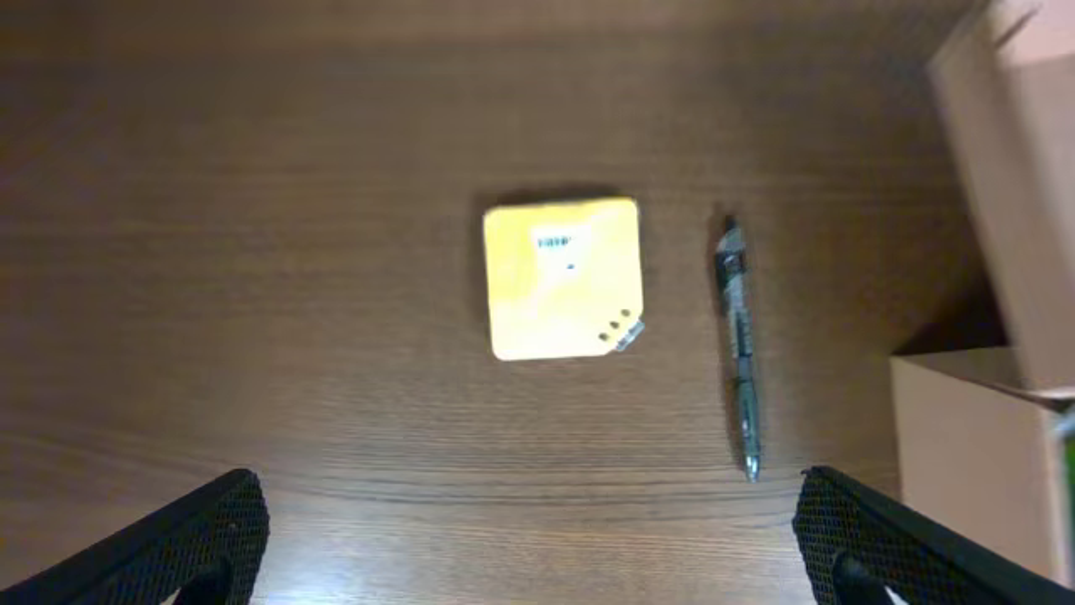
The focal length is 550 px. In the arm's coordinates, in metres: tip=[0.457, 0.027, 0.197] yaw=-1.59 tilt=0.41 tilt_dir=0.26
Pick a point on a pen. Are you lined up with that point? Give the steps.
Pen: pixel (733, 246)
Going straight down, the gripper lands at: (581, 347)
Error right in the picture ≈ 0.079 m
Error up in the picture ≈ 0.054 m
Picture right, in the arm's axes = (cos(yaw), sin(yaw)) = (cos(-1.59), sin(-1.59)) = (-0.019, -1.000)
Picture up, in the arm's axes = (-sin(yaw), cos(yaw)) = (1.000, -0.019)
Move = error right · picture right + error up · picture up = 0.079 · (-0.019, -1.000) + 0.054 · (1.000, -0.019) = (0.052, -0.080) m
Target = tip + move = (0.457, 0.027) + (0.052, -0.080) = (0.509, -0.053) m
Distance to move = √(0.052² + (-0.080)²) = 0.095 m
Lined up (within 0.02 m)? 0.095 ≥ 0.02, so no
